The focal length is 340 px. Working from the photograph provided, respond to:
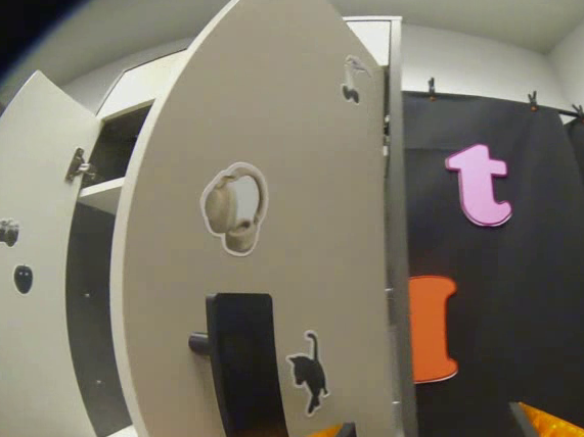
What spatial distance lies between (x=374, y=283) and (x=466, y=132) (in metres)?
0.879

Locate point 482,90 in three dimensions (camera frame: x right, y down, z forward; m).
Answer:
(0.804, -0.745, 1.267)

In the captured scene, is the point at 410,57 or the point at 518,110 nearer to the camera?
the point at 518,110

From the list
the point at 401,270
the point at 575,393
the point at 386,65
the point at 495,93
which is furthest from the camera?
the point at 495,93

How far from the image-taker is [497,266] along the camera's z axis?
76.1 centimetres

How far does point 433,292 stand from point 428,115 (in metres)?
0.656

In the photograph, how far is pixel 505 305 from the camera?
0.722 m

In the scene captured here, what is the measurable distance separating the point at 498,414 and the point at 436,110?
3.706ft

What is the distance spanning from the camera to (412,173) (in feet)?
2.980

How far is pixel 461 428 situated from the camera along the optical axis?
0.661m

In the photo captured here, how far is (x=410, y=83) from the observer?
4.025ft

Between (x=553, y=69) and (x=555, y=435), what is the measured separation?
202.8cm

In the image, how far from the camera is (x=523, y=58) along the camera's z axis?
1.309m

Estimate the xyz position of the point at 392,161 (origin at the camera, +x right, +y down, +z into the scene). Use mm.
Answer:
(106, -74, 349)

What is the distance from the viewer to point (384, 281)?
30.8 cm

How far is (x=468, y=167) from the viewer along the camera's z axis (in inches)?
34.16

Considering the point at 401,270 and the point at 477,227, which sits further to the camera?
the point at 477,227

